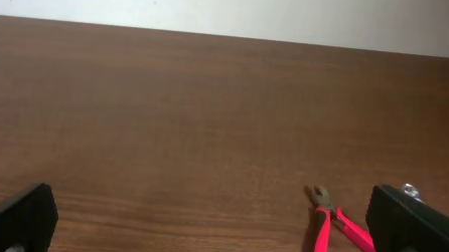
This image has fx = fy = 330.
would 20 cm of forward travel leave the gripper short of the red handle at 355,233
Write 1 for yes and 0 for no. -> 0
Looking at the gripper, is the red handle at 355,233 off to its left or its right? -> right
